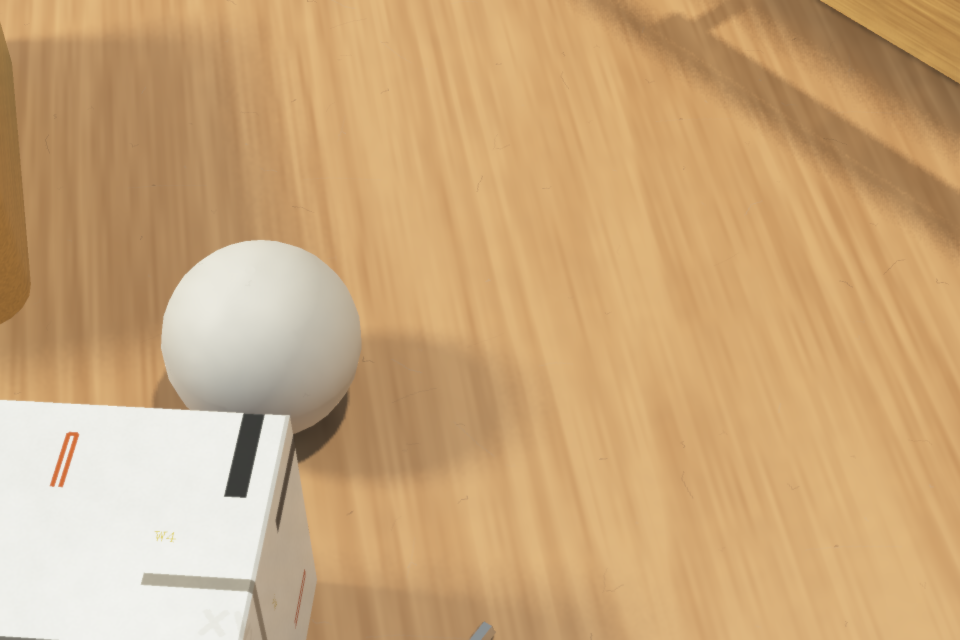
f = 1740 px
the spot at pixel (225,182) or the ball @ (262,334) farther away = The spot at pixel (225,182)
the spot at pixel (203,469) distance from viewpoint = 38.5 centimeters
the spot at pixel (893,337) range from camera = 49.7 centimeters
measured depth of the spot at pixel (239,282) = 44.4 centimeters
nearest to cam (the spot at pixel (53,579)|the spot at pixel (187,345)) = The spot at pixel (53,579)
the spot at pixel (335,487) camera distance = 46.5 centimeters
